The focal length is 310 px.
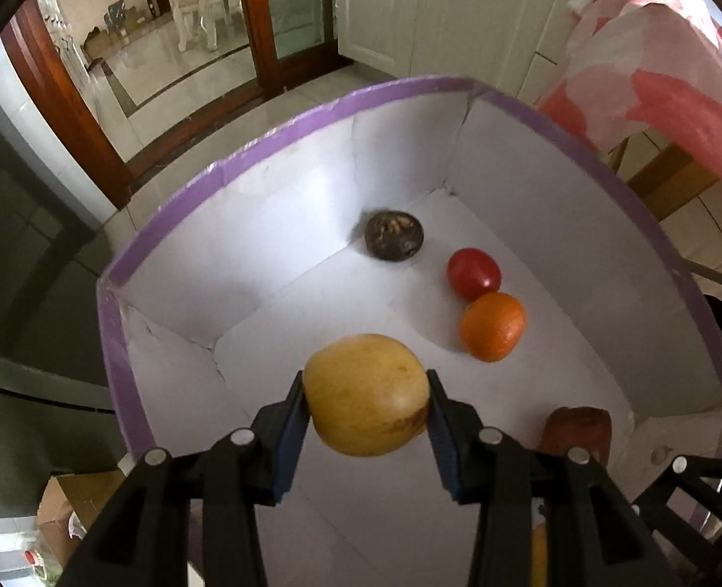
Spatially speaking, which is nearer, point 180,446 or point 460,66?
point 180,446

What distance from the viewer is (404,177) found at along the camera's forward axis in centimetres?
20.7

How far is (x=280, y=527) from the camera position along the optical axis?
112 mm

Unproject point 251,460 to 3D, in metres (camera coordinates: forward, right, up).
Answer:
(0.068, -0.029, -0.044)

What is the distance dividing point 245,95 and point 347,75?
0.437m

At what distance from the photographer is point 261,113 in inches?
38.16

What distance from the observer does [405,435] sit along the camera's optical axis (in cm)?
9.0

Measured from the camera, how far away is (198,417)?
0.394 ft

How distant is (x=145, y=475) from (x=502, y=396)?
0.662ft

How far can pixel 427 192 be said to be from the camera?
24.0 centimetres

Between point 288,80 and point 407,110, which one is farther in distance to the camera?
point 288,80

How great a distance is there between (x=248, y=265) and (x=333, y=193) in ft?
0.216

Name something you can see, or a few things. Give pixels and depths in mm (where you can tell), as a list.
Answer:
- red tomato [473,274]: 188 mm
- yellow fruit [366,394]: 87 mm
- dark wrinkled fruit [393,234]: 204 mm
- brown-red fruit [575,431]: 131 mm
- red-and-white checked tablecloth [665,102]

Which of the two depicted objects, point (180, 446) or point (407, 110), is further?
point (407, 110)

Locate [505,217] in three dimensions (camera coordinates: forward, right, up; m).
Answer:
(0.210, 0.110, 0.059)

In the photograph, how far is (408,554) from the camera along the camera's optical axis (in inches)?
5.59

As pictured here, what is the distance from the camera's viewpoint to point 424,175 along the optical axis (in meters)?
0.216

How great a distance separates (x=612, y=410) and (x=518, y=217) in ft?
0.588
